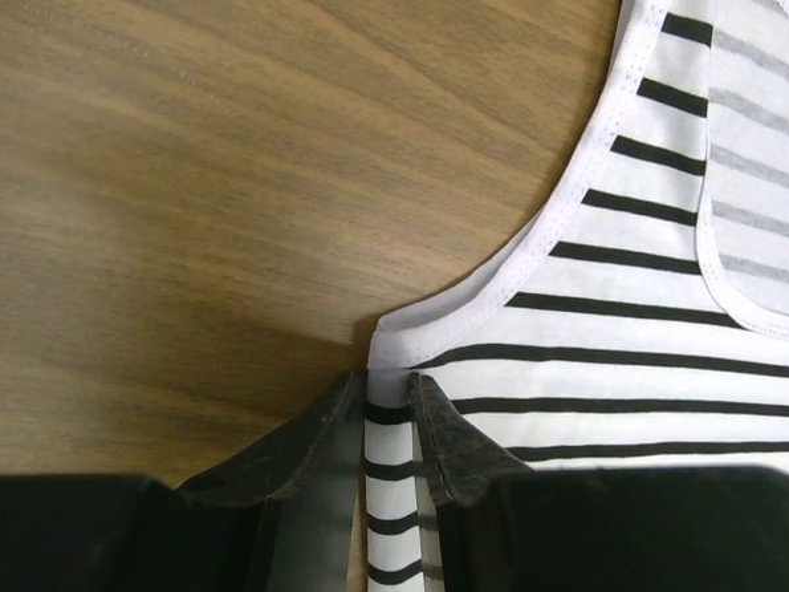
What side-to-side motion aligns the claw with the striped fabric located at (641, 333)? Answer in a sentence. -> Centering the tool tip on the striped fabric located at (641, 333) calls for a sideways translation of 0.092 m to the right.
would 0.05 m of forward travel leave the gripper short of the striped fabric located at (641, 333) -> no
